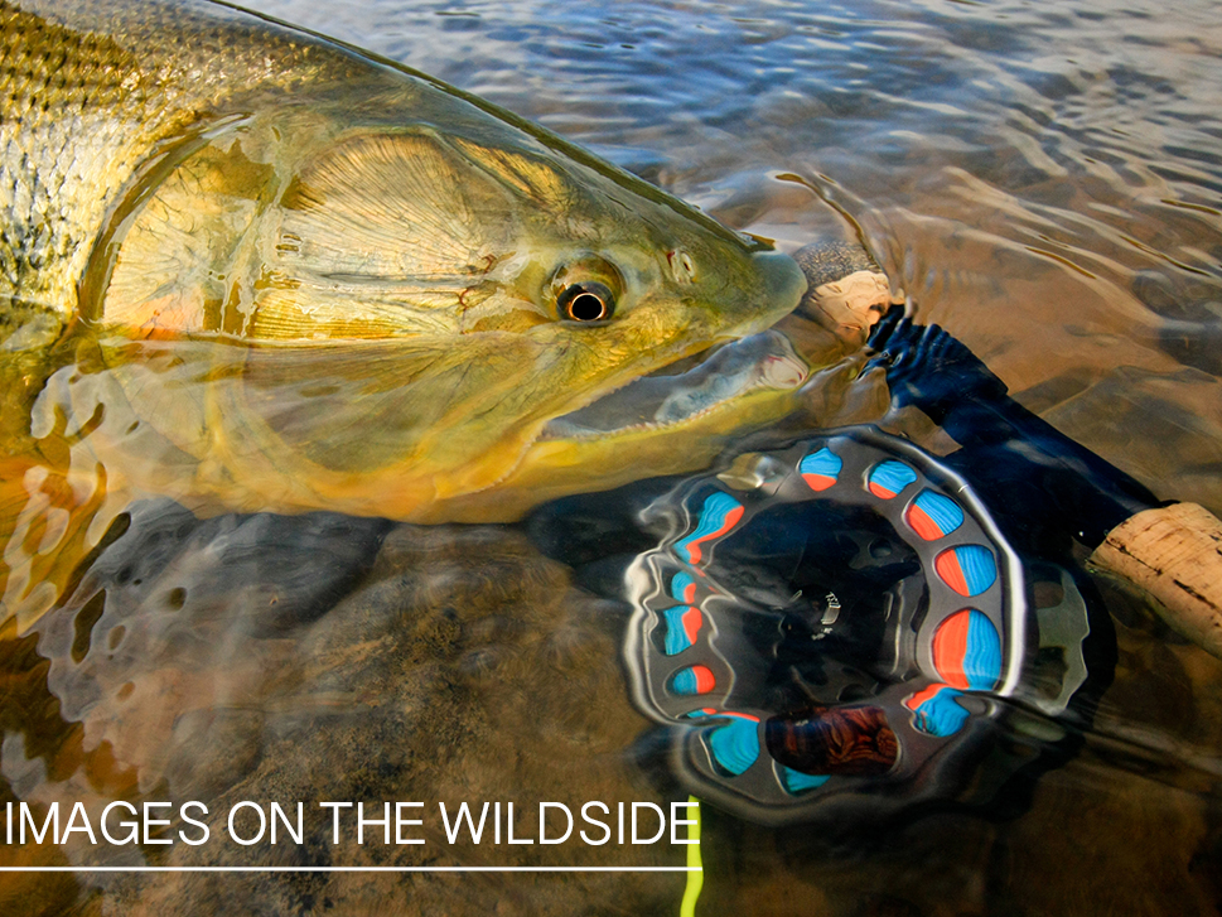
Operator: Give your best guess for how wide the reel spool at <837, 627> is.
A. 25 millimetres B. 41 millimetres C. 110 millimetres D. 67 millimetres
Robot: C
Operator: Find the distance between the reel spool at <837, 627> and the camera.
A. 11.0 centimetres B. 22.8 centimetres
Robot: B
